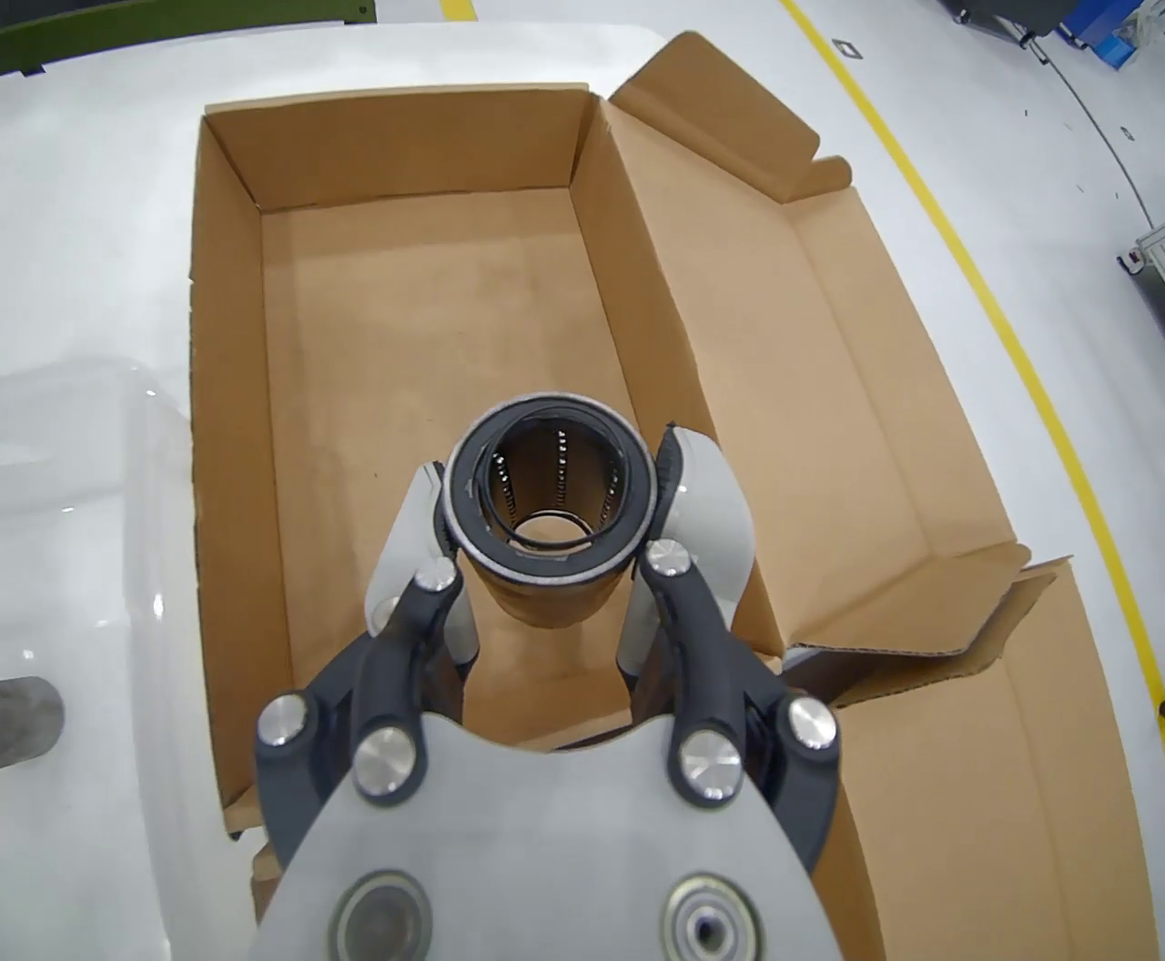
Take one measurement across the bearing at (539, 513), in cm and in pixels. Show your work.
True size: about 5.1 cm
Opposite edges: (470, 560), (644, 443)
Size in the image = sqrt((644 - 470)^2 + (560 - 443)^2) = 210 px
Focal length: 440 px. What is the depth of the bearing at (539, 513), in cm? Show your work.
Distance from the camera = focal length * true size / size in the image = 440 * 5.1 / 210 = 10.7 cm
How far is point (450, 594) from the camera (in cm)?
8.5
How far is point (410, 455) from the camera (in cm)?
24.1
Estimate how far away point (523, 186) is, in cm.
29.8
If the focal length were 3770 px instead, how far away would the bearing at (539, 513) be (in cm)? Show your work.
Distance from the camera = focal length * true size / size in the image = 3770 * 5.1 / 210 = 91.6 cm
